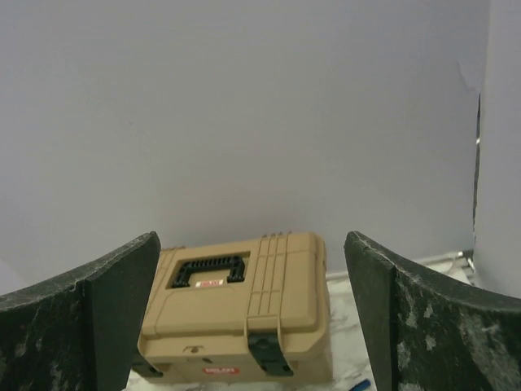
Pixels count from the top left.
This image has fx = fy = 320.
In this picture, the toolbox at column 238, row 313 is left of the gripper or right? Tell me briefly.
Answer: left
Distance the end effector must still advance to draw even with the toolbox? Tell me briefly.
Answer: 11.4cm from the fingertips.
